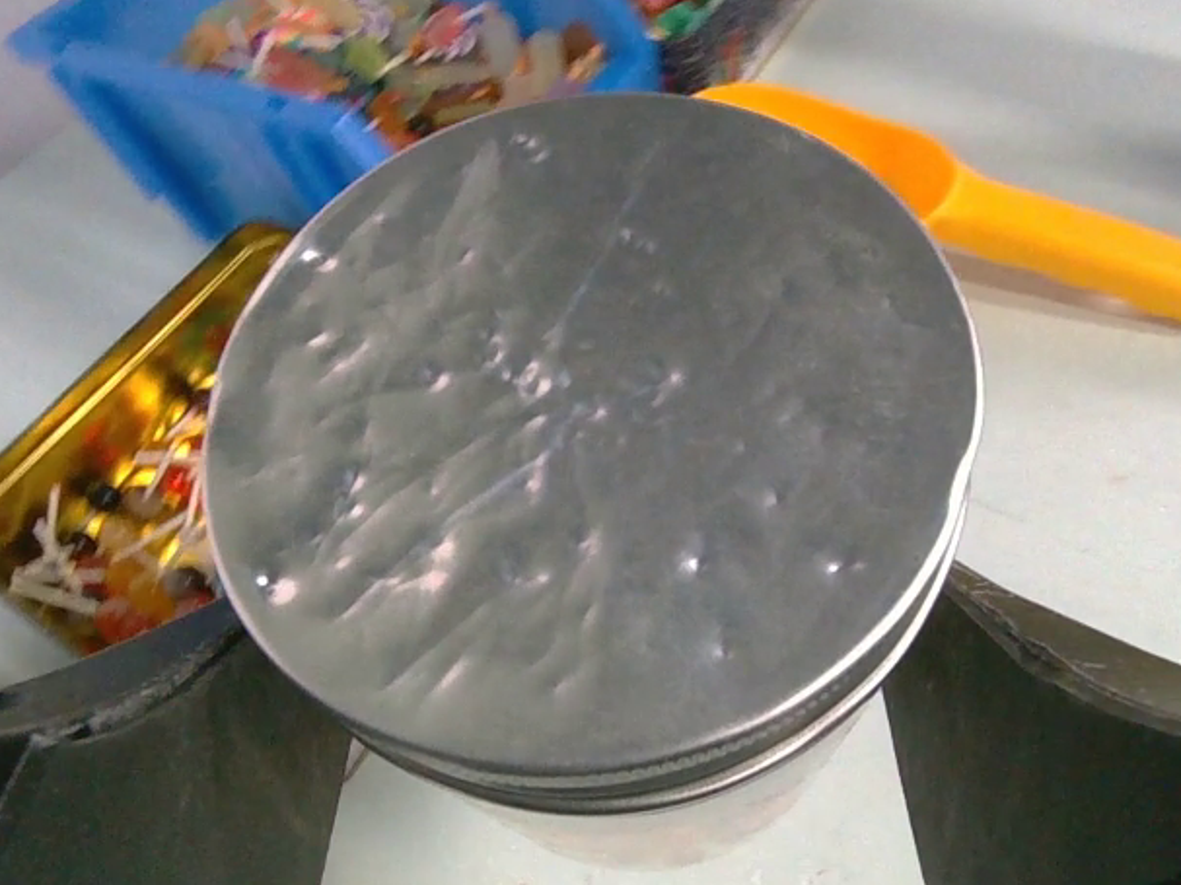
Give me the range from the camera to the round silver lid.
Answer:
approximately 8.0 centimetres
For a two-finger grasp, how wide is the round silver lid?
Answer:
approximately 7.4 centimetres
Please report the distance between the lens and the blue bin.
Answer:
approximately 33.7 centimetres
